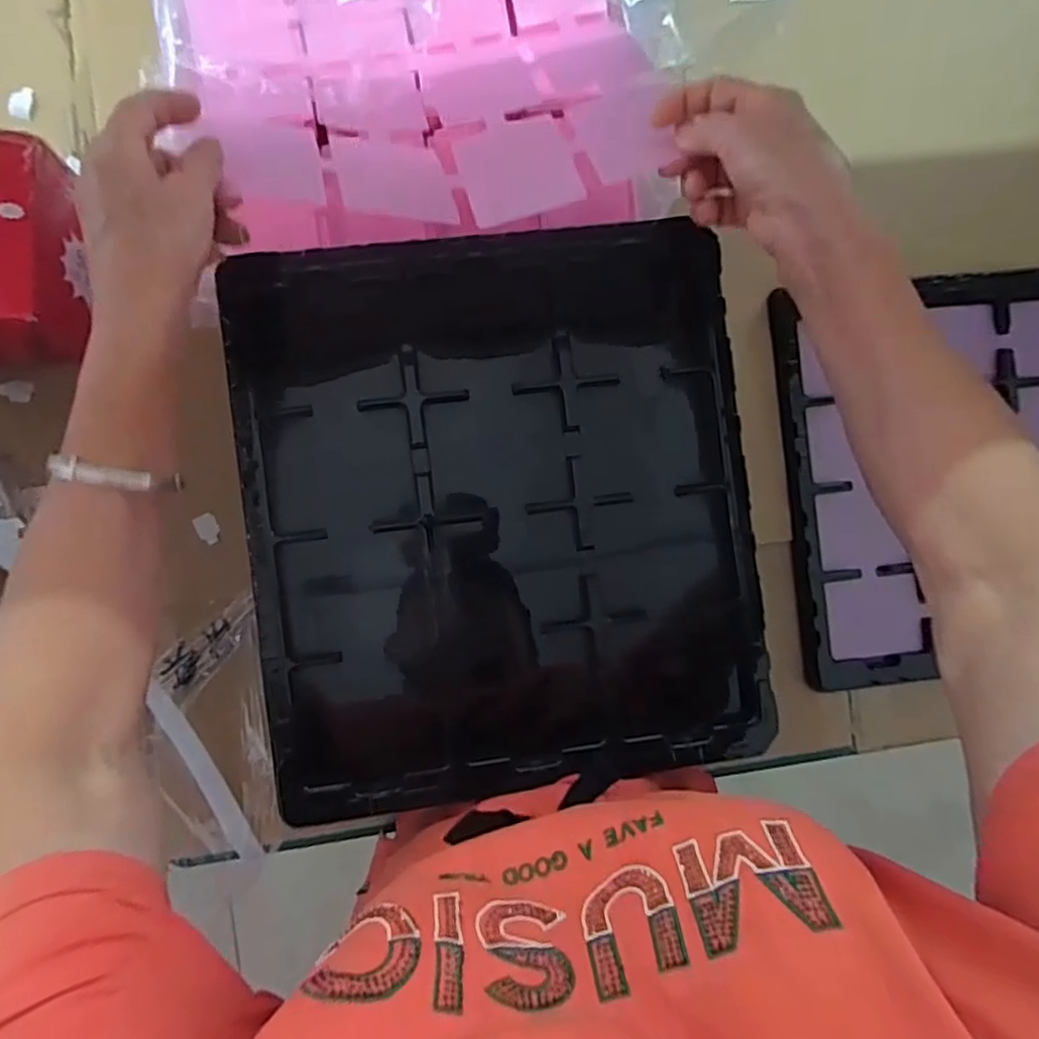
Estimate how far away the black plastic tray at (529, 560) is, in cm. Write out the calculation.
Opposite edges: (468, 235), (533, 787)
Actual span ≈ 37.7 cm
Span in pixels = √((533 - 468)² + (787 - 235)²) = 556 px
Focal length ≈ 690 px
Distance = focal length × actual span / span in pixels = 690 × 37.7 / 556 = 46.8 cm
